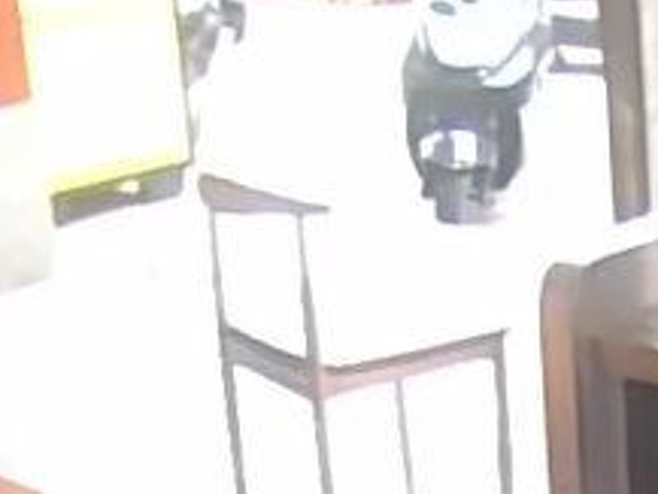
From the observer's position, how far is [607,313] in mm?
1602

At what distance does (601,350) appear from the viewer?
5.271 ft

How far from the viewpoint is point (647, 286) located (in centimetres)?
159.9

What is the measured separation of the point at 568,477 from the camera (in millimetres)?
1639

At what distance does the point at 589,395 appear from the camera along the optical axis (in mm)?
1618

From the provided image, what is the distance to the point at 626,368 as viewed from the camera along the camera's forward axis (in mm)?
1612

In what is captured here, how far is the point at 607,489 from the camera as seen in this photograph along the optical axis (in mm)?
1661

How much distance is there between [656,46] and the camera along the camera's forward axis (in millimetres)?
2925

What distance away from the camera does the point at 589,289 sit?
1603 mm
